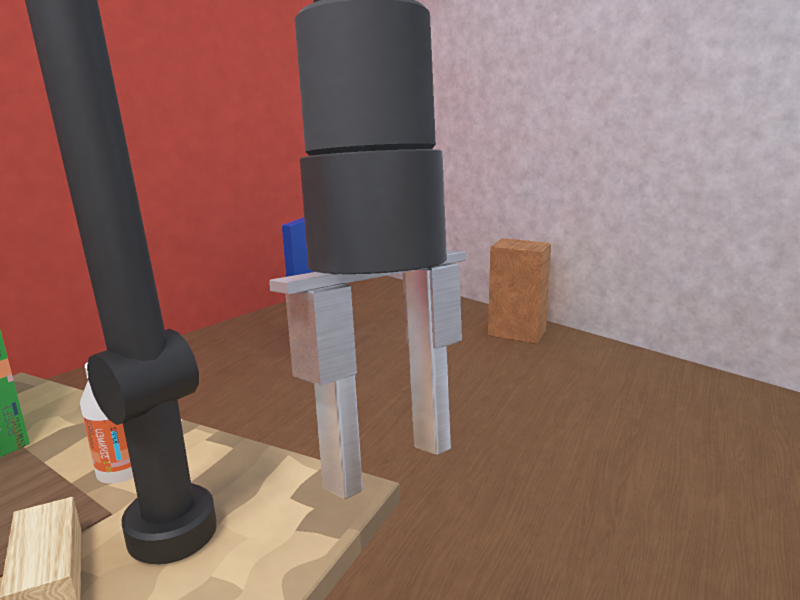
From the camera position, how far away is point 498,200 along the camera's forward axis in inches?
135.16

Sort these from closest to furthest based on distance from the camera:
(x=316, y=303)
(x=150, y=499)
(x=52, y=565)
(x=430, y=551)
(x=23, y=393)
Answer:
(x=316, y=303) → (x=52, y=565) → (x=150, y=499) → (x=23, y=393) → (x=430, y=551)

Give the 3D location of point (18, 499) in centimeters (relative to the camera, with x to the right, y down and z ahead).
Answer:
(-41.2, 21.5, 68.6)

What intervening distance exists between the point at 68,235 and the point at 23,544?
2.596 m

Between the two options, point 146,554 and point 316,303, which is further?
point 146,554

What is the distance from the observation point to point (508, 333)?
10.450ft

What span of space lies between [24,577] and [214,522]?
16.4cm

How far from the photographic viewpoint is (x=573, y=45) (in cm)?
291.2

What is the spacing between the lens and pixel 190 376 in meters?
0.569

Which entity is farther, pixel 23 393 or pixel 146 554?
pixel 23 393

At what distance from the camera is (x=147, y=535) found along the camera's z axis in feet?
1.908

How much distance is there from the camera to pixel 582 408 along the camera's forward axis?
254.5 cm

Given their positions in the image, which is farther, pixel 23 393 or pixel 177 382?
pixel 23 393

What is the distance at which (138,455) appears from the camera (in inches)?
22.46

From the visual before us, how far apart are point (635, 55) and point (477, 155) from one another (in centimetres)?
96.9

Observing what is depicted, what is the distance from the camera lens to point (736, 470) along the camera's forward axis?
2.139 m

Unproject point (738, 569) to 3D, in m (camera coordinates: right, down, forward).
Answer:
(0.919, 0.731, 1.726)

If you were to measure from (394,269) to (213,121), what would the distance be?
316.6 cm

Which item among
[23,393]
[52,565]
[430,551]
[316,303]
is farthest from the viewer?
[430,551]

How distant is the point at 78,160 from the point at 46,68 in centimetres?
6.8

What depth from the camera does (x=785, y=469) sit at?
2138mm

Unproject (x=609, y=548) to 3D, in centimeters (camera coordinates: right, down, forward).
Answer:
(59.7, 70.8, 181.1)

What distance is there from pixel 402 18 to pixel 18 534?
55.7 centimetres
